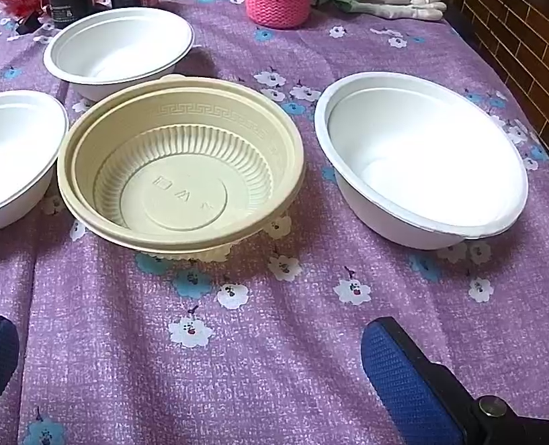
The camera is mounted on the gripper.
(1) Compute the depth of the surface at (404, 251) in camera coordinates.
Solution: Maybe 0.25 m.
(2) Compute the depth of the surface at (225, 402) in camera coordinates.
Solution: Maybe 0.18 m.
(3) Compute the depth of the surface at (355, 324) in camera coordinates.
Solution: Maybe 0.22 m.
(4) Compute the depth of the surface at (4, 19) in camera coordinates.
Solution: Maybe 0.43 m.
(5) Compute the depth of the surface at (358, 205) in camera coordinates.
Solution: Maybe 0.23 m.
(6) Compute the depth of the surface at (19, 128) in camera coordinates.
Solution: Maybe 0.25 m.
